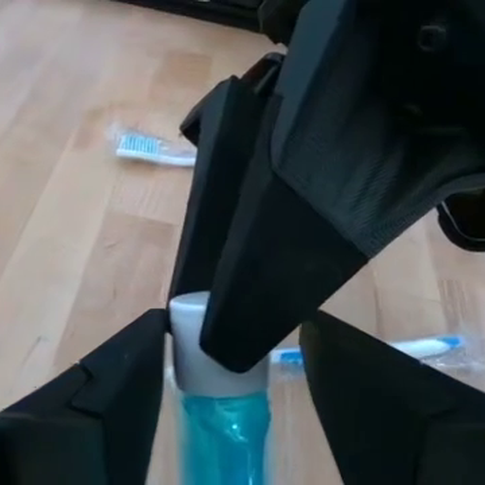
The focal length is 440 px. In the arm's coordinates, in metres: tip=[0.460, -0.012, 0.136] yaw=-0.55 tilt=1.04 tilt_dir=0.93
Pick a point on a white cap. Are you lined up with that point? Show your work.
White cap: at (204, 377)
Where the gripper would land, going straight down: (231, 322)
Error right in the picture ≈ -0.008 m
Error up in the picture ≈ -0.016 m
Picture right, in the arm's axes = (cos(yaw), sin(yaw)) = (cos(-0.55), sin(-0.55)) = (0.853, -0.523)
Picture up, in the arm's axes = (-sin(yaw), cos(yaw)) = (0.523, 0.853)
Move = error right * picture right + error up * picture up = -0.008 * (0.853, -0.523) + (-0.016) * (0.523, 0.853) = (-0.015, -0.009) m
Goal = tip + move = (0.460, -0.012) + (-0.015, -0.009) = (0.445, -0.021) m
Length of the move = sqrt((-0.015)^2 + (-0.009)^2) = 0.017 m
Lined up (within 0.02 m)? 0.017 < 0.02, so yes
